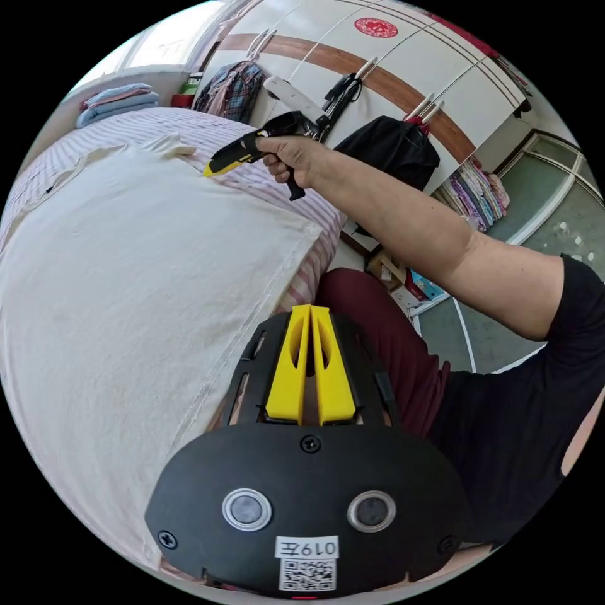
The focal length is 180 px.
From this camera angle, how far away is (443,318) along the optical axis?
1.667 meters

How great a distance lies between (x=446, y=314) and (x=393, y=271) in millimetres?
815

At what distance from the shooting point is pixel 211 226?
27.2cm

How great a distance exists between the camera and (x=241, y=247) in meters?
0.279

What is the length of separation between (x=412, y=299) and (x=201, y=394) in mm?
2471

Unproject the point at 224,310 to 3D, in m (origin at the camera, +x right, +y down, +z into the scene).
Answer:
(-0.104, 0.005, 0.217)

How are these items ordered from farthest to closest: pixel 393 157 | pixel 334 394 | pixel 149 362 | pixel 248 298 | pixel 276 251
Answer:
pixel 393 157 > pixel 276 251 > pixel 248 298 > pixel 149 362 > pixel 334 394

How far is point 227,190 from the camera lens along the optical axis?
0.343 m

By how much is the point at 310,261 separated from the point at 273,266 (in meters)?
0.097

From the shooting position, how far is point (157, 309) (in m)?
0.174

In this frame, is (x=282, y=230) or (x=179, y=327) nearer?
(x=179, y=327)

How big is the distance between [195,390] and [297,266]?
244 millimetres

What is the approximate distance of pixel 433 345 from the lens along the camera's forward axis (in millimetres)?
1616

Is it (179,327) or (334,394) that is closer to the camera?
(334,394)

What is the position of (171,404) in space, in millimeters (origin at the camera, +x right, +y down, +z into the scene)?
(-139, 103, 137)

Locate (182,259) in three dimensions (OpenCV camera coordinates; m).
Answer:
(-0.179, -0.068, 0.219)

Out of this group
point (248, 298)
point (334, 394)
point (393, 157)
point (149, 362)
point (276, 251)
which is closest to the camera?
point (334, 394)

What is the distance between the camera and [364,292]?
396mm

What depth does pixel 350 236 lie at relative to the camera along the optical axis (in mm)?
2085

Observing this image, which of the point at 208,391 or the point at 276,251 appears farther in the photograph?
the point at 276,251

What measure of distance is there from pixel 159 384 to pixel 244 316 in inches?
5.30

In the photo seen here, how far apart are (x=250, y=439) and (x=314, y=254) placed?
365 millimetres

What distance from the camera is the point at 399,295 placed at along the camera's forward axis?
2149 mm
